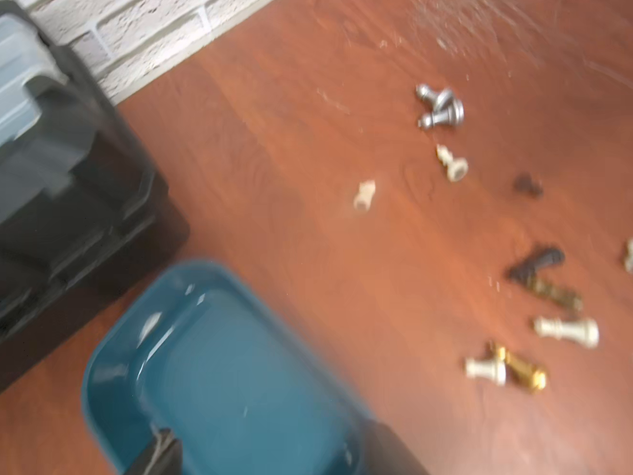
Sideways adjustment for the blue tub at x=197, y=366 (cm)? 7.9 centimeters left, more or less.
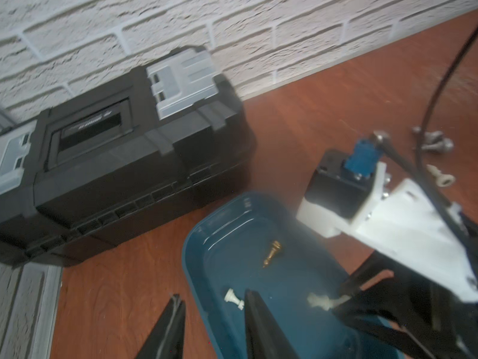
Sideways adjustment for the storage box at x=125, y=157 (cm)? 11.1 centimeters left, more or less.
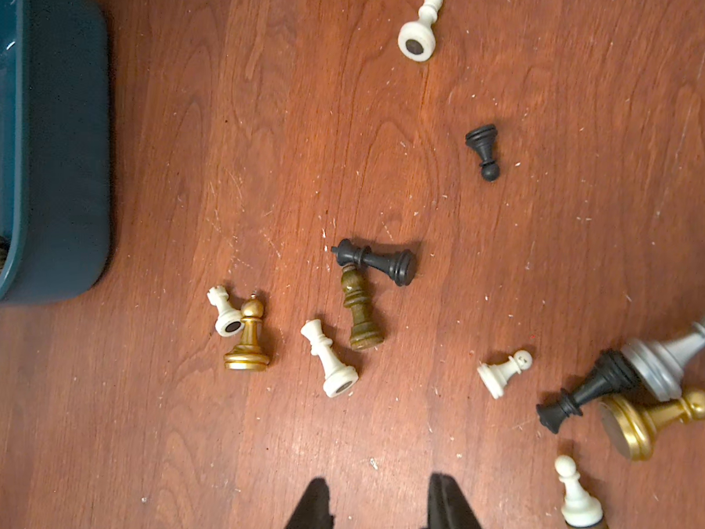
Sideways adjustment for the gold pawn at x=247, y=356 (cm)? 7.8 centimeters left, more or less.
